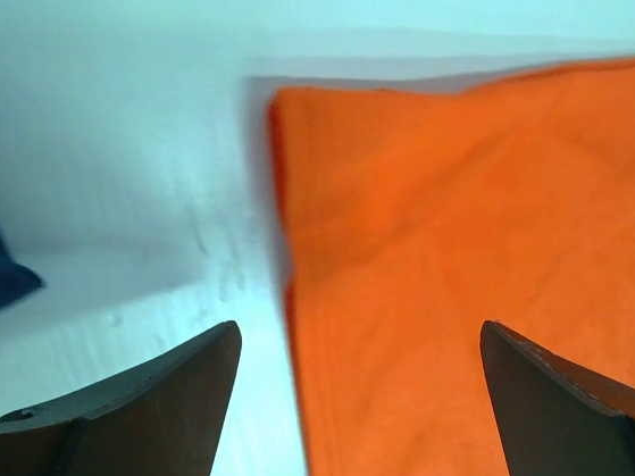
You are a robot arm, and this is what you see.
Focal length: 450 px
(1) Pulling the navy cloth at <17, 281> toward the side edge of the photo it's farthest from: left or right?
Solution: Right.
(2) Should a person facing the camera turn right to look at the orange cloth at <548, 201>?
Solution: No.
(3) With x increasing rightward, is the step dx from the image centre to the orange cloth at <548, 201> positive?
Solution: Yes.
